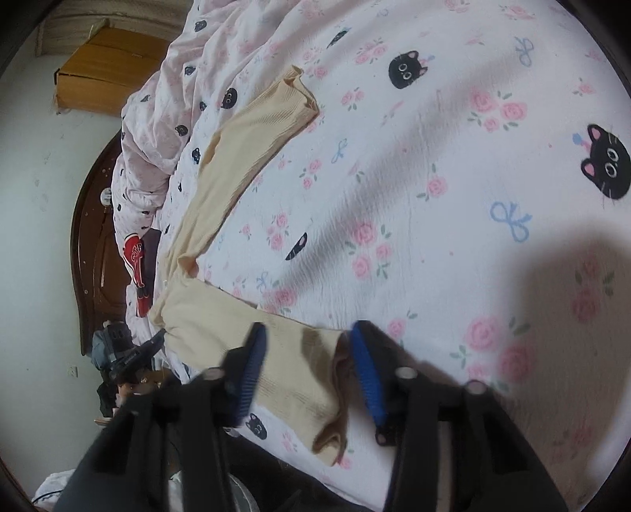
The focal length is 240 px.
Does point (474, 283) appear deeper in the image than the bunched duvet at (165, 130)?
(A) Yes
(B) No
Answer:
(B) No
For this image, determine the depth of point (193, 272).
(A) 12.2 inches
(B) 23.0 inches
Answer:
(A) 12.2 inches
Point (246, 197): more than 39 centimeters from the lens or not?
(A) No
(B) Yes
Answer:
(A) No
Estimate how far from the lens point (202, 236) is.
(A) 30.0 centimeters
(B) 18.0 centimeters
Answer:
(A) 30.0 centimeters
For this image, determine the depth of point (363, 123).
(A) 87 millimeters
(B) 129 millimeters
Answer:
(B) 129 millimeters
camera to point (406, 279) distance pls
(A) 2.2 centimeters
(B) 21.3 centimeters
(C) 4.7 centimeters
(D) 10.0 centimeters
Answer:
(D) 10.0 centimeters
